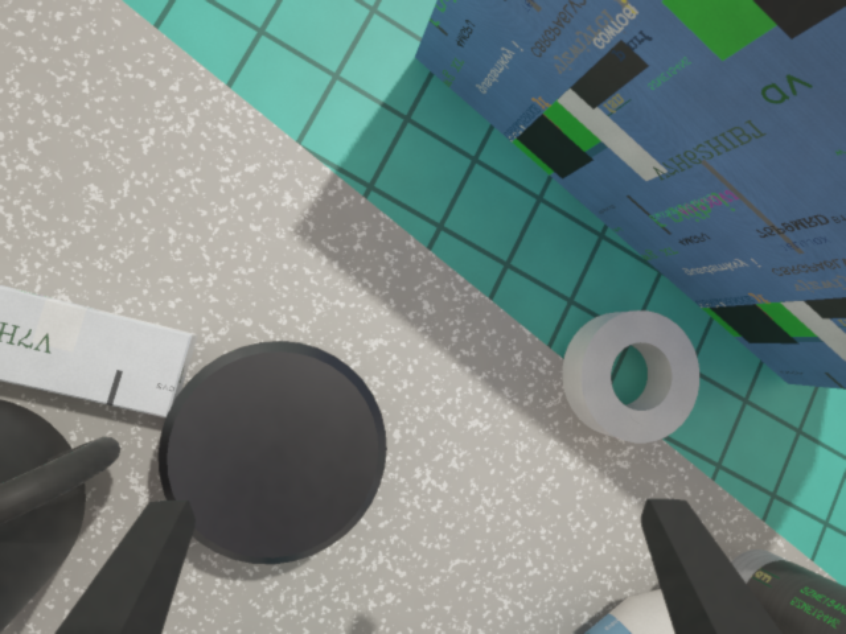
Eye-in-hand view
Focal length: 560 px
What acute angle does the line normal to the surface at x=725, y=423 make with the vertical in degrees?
0
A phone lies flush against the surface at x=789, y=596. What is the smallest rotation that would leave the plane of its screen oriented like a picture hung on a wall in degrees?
0
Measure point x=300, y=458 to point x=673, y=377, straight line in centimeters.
17.5
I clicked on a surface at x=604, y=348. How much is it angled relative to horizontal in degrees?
0
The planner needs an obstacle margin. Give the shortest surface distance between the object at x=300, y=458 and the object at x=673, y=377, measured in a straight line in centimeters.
9.3
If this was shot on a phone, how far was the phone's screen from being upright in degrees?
78
